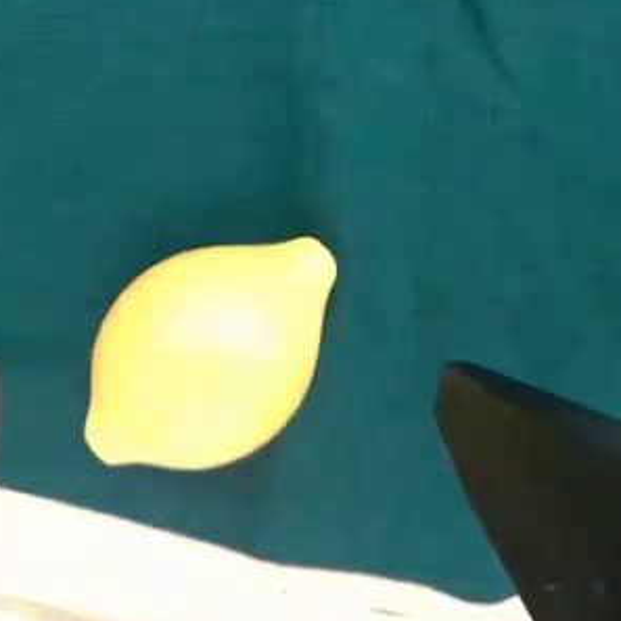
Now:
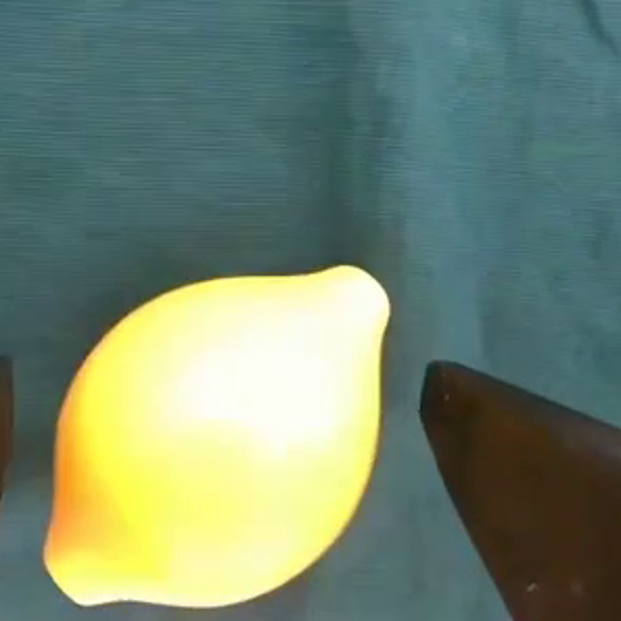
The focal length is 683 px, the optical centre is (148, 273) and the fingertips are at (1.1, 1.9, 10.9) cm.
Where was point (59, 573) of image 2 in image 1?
[93, 442]
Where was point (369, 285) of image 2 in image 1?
[321, 253]
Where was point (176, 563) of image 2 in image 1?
[172, 439]
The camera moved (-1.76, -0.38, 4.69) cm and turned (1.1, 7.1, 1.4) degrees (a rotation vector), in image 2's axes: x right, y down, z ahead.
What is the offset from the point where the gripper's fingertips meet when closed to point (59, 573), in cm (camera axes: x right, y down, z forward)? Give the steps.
Match in image 1: (93, 442)
Lens distortion: small
Without the rotation = (93, 442) rotated by (-1.1, -7.1, -1.4) degrees = (10, 461)
Shift in y = 461 - 573 = -112 px
Pixels from centre = 461 - 273 = 188 px
Depth = (focal length * move down - pixels from centre * move ahead) / shift = (683 * (-0.38) - 188 * 4.69) / (-112) = (-259.54 - 881.72) / (-112) = -1141.26 / (-112) = 10.2 cm
Right of the camera = (x - centre x) * depth / focal length = (59 - 148) * 10.2 / 683 = -1.3 cm
Down from the camera = (y - centre y) * depth / focal length = (573 - 273) * 10.2 / 683 = 4.5 cm
Offset = (right, down, depth) - fingertips = (-1.3, 4.5, 10.2) - (1.1, 1.9, 10.9) = (-2.4, 2.6, -0.7) cm
Between the fingers? no
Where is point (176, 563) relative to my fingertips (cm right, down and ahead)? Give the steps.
Match in image 1: (172, 439)
Lens distortion: small
Without the rotation = (172, 439) rotated by (-1.1, -7.1, -1.4) degrees = (91, 454)
Shift in y = 454 - 563 = -109 px
Pixels from centre = 454 - 273 = 181 px
Depth = (focal length * move down - pixels from centre * move ahead) / shift = (683 * (-0.38) - 181 * 4.69) / (-109) = (-259.54 - 848.89) / (-109) = -1108.43 / (-109) = 10.2 cm
Right of the camera = (x - centre x) * depth / focal length = (176 - 148) * 10.2 / 683 = 0.4 cm
Down from the camera = (y - centre y) * depth / focal length = (563 - 273) * 10.2 / 683 = 4.3 cm
Offset = (right, down, depth) - fingertips = (0.4, 4.3, 10.2) - (1.1, 1.9, 10.9) = (-0.7, 2.4, -0.7) cm
Between the fingers? no
